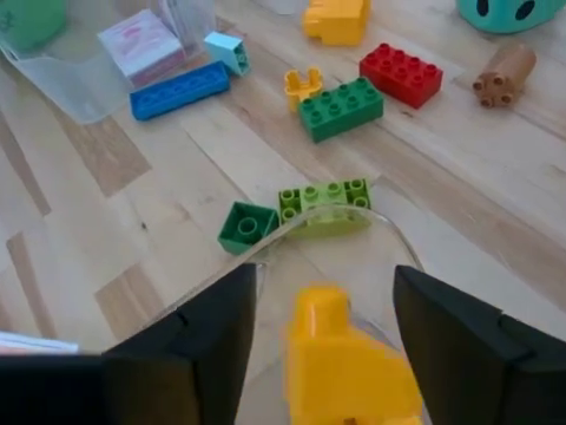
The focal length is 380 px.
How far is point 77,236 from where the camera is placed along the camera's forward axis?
31.5cm

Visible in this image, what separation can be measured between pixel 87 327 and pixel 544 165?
34.4cm

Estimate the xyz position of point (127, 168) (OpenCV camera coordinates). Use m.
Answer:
(-0.139, -0.040, 0.345)

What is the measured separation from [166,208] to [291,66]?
185 millimetres

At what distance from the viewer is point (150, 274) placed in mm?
283

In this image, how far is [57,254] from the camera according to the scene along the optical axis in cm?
30.8

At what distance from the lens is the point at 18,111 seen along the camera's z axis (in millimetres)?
422

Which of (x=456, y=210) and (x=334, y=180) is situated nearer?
(x=456, y=210)

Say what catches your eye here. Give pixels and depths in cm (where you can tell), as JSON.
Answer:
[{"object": "blue brick", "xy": [178, 91], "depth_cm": 37.0}, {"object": "light green brick", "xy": [323, 197], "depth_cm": 26.6}, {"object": "brown peg", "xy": [502, 72], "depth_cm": 28.2}, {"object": "red brick", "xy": [406, 72], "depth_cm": 31.1}, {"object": "yellow brick", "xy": [343, 361]}, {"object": "card", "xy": [143, 44], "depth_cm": 40.5}]

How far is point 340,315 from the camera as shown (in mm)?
158

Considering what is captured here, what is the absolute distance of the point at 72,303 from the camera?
0.282 meters

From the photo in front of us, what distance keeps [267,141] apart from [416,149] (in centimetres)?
12.4

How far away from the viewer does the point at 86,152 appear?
366 millimetres

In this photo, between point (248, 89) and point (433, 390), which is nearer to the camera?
point (433, 390)

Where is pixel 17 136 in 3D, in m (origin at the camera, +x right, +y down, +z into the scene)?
(-0.276, -0.079, 0.400)

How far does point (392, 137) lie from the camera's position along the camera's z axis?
30.8cm

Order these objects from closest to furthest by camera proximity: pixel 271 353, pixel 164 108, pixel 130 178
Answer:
pixel 271 353 < pixel 130 178 < pixel 164 108

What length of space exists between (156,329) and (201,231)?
0.231m
